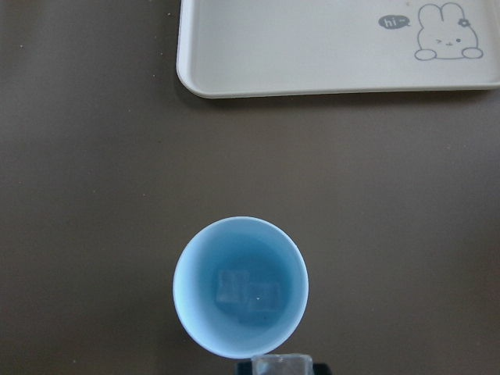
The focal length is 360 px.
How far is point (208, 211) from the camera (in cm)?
30.2
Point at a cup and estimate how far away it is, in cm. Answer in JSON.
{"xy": [242, 284], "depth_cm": 27.5}
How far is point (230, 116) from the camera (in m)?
0.326
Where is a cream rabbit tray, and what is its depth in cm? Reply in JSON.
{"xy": [244, 47], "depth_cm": 34.5}
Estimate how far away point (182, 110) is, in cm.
33.1
